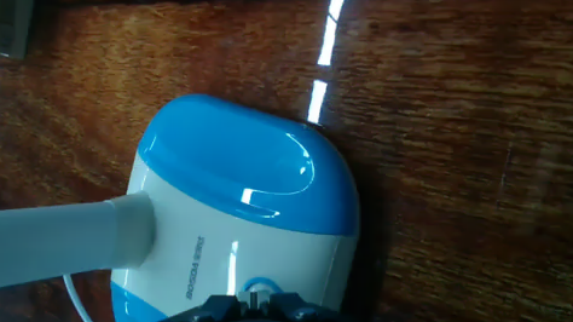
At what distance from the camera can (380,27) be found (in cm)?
26.6

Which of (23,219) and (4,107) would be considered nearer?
(23,219)

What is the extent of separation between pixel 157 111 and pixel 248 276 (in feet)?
0.476

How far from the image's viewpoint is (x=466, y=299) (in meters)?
0.241

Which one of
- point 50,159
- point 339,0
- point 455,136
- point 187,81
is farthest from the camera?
point 50,159

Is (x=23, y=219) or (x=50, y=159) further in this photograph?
(x=50, y=159)

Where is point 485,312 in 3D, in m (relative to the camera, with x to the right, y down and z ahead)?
(0.084, 0.064, 0.237)

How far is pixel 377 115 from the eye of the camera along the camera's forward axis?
10.48 inches

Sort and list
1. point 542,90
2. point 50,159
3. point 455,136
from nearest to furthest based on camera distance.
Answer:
point 542,90 → point 455,136 → point 50,159

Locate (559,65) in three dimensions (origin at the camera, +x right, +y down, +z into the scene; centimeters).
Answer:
(10.7, -3.7, 22.0)

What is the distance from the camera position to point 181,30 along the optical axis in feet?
1.141

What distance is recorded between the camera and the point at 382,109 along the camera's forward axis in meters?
0.265

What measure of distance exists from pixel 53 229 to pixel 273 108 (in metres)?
0.131

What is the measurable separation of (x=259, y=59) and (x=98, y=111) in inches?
6.11

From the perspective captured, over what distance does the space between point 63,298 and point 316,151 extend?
10.88 inches

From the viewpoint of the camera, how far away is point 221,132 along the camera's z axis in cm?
29.2

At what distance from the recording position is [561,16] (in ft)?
0.721

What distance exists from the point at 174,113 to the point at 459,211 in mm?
167

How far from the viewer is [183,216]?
29.6 centimetres

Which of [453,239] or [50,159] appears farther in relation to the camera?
[50,159]

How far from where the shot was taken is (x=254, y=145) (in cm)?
27.7

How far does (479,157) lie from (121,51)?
260mm

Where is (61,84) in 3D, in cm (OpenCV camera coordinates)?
(-18.1, -6.2, 43.1)
